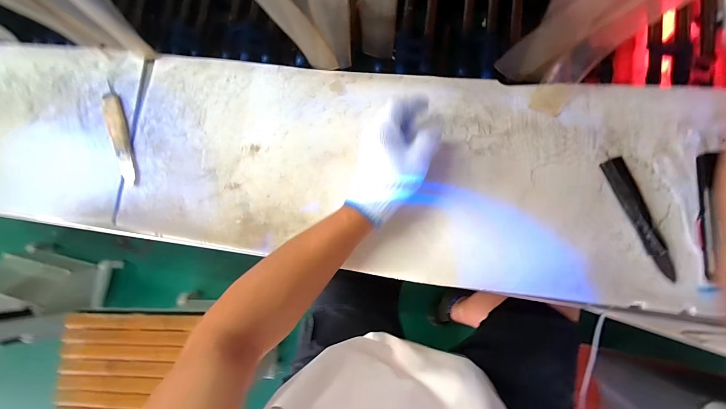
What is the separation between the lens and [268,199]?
475 millimetres

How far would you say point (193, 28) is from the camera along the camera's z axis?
58.6cm

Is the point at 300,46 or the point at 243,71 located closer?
the point at 300,46

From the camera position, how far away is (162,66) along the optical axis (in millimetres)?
527

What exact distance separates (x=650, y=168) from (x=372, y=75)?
404 mm

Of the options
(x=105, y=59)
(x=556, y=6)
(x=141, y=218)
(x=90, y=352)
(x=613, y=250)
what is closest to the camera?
(x=556, y=6)

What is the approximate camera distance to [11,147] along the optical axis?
515mm

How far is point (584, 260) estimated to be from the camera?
1.354 ft

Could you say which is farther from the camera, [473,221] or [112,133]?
[112,133]

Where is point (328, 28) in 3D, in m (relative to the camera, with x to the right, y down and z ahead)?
(-0.046, -0.235, 0.416)

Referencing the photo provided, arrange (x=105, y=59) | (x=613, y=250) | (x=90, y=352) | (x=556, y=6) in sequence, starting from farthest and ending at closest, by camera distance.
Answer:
(x=90, y=352) > (x=105, y=59) > (x=613, y=250) > (x=556, y=6)

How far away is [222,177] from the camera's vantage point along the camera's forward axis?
492mm

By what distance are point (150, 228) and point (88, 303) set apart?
3.445 feet

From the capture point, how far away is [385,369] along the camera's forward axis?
369mm

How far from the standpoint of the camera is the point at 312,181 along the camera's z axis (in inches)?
18.68

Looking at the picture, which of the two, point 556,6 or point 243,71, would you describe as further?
point 243,71

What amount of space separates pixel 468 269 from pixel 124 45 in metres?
0.64

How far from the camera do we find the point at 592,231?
416 mm

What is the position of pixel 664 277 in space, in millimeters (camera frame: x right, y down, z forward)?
(382, 92, 395)

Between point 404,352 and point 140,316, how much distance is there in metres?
0.67

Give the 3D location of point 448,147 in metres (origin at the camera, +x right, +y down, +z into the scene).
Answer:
(0.125, -0.083, 0.455)

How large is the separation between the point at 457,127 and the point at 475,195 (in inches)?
4.03

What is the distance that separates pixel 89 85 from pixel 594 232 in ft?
2.79
